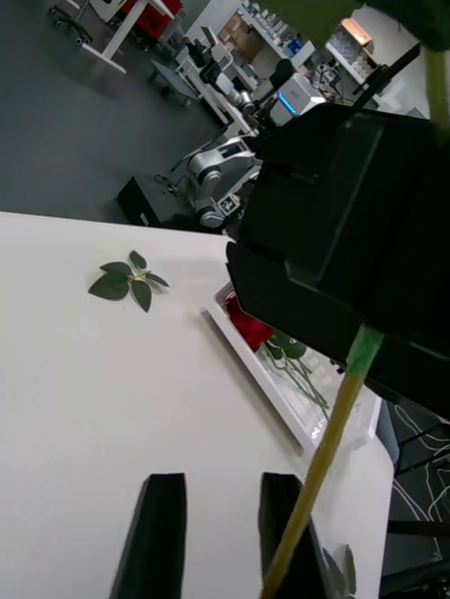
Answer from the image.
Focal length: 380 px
Query: Point x=440, y=529 — depth?
(A) 4.0 feet
(B) 0.8 feet
(C) 1.3 feet
(D) 2.3 feet
Result: (A)
Query: For my depth test, please say which of point x=174, y=157 and point x=408, y=581 is the farther object.
(A) point x=408, y=581
(B) point x=174, y=157
Result: (B)
Query: What's the depth to point x=73, y=154?
(A) 7.7 feet
(B) 4.7 feet
Result: (A)
